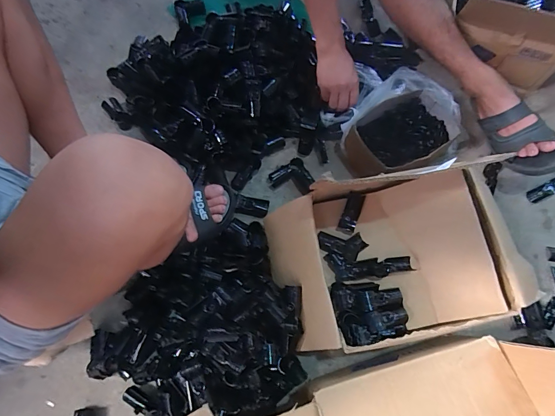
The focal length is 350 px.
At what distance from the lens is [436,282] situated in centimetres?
64.1

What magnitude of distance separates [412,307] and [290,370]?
0.254m

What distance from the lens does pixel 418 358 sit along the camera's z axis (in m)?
0.554

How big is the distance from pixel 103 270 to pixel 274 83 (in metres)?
0.543

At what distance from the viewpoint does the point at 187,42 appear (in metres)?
0.782

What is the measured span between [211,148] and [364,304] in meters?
0.441

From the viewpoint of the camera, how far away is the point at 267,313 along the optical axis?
23.75 inches

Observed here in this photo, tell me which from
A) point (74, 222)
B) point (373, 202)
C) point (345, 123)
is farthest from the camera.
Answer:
point (345, 123)

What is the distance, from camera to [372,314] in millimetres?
590

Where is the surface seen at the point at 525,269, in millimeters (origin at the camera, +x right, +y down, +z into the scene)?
(470, 117, 665)

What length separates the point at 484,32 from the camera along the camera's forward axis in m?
0.792

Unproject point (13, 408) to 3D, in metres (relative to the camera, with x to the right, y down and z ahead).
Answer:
(-0.478, 0.364, 0.643)

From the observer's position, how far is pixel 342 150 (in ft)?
2.665

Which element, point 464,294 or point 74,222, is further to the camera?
point 464,294

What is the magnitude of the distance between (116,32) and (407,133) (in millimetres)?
767

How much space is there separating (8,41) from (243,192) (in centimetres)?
46.3

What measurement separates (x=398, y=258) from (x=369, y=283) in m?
0.079

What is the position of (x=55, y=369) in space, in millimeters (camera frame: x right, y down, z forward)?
(-417, 303, 666)

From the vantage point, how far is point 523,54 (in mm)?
794

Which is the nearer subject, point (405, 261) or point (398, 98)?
point (405, 261)

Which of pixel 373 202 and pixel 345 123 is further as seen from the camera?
pixel 345 123

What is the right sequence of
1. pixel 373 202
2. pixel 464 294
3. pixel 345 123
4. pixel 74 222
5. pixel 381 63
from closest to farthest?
pixel 74 222
pixel 464 294
pixel 373 202
pixel 345 123
pixel 381 63

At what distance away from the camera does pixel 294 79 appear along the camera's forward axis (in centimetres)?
80.2
